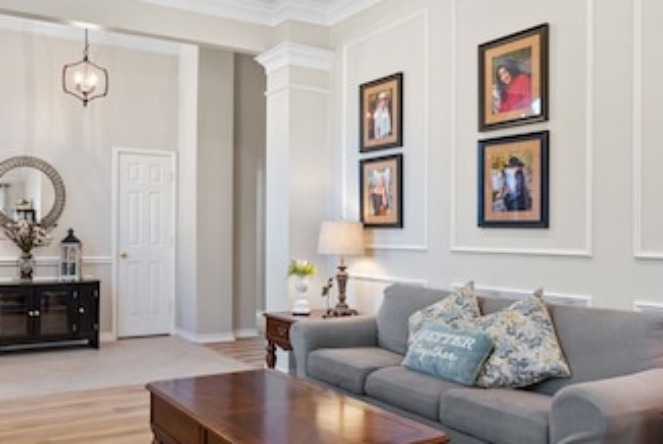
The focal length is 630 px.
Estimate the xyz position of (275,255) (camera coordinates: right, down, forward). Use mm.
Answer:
(-485, 284, 5267)

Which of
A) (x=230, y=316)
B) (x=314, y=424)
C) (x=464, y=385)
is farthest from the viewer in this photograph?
(x=230, y=316)

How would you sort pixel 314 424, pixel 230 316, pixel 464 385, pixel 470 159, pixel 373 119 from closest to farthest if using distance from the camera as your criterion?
1. pixel 314 424
2. pixel 464 385
3. pixel 470 159
4. pixel 373 119
5. pixel 230 316

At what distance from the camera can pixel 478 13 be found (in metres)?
4.13

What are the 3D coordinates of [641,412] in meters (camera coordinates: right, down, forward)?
(1.12, 0.70, 2.49)

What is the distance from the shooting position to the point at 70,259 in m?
6.40

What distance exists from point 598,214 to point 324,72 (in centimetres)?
266

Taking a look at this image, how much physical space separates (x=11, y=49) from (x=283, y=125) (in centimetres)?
324

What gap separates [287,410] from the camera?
270 centimetres

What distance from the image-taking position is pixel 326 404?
2.81m

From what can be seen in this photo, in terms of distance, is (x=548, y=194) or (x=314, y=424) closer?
(x=314, y=424)

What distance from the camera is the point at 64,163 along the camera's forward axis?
257 inches

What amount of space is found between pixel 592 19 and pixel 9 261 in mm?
5537

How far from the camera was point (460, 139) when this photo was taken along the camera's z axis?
13.9ft

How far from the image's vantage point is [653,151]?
3229 mm

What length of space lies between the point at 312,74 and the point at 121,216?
2.97m

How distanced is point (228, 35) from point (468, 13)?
190 centimetres

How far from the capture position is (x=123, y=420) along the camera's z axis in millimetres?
3861

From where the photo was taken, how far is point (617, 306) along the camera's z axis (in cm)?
337

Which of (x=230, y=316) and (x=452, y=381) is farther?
(x=230, y=316)

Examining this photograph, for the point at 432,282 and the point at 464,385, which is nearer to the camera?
the point at 464,385

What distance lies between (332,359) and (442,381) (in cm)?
77

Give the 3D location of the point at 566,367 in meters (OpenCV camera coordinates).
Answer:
(1.08, 0.69, 3.13)
